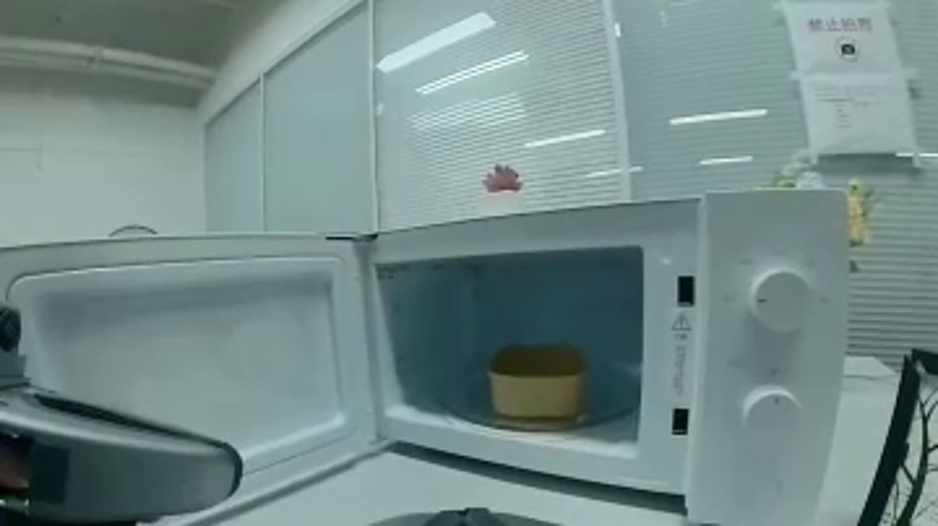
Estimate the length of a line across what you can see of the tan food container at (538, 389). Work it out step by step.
Real size ≈ 9.7 cm
Opposite edges: (491, 385), (584, 385)
Apparent size = 584 - 491 = 93 px
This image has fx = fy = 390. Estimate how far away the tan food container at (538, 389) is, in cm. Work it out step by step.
Distance = focal length * real size / apparent size = 390 * 9.7 / 93 = 40.7 cm
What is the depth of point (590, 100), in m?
1.130
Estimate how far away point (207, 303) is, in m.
0.304
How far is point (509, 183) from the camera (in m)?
0.484
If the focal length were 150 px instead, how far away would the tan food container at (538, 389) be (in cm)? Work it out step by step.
Distance = focal length * real size / apparent size = 150 * 9.7 / 93 = 15.6 cm
